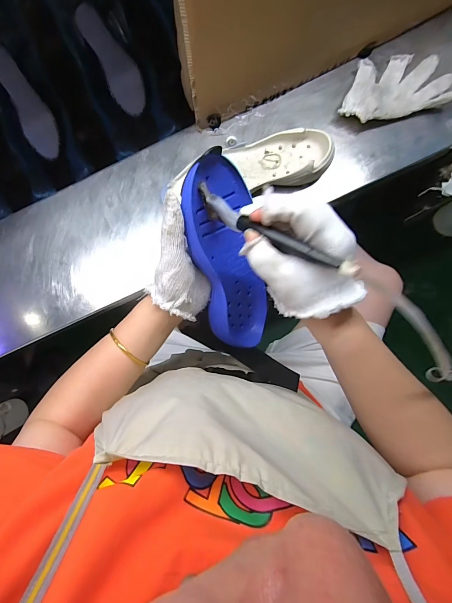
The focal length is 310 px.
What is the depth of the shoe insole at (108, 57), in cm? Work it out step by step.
Edges: (82, 2), (139, 115)
Actual size across the view ≈ 24.3 cm
Size in pixels = √((139 - 82)² + (115 - 2)²) = 127 px
Distance from the camera = focal length · actual size / size in pixels = 310 · 24.3 / 127 = 59.3 cm
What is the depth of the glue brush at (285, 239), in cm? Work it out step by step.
Edges: (198, 189), (356, 274)
Actual size across the view ≈ 15.9 cm
Size in pixels = √((356 - 198)² + (274 - 189)²) = 179 px
Distance from the camera = focal length · actual size / size in pixels = 310 · 15.9 / 179 = 27.5 cm
